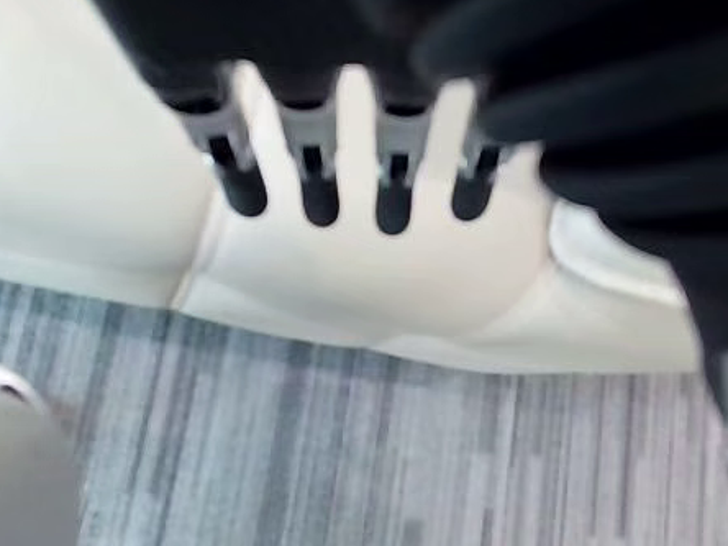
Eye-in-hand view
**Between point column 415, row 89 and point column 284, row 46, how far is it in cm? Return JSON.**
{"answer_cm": 2.6}

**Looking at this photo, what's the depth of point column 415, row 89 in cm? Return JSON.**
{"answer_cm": 9.7}

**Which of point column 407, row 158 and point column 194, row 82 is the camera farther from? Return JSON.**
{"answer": "point column 407, row 158"}

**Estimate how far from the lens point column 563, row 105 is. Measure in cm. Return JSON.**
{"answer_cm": 7.4}

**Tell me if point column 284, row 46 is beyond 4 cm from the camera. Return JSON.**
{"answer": true}

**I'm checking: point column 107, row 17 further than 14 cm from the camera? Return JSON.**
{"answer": false}

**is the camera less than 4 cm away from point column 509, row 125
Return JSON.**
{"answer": false}

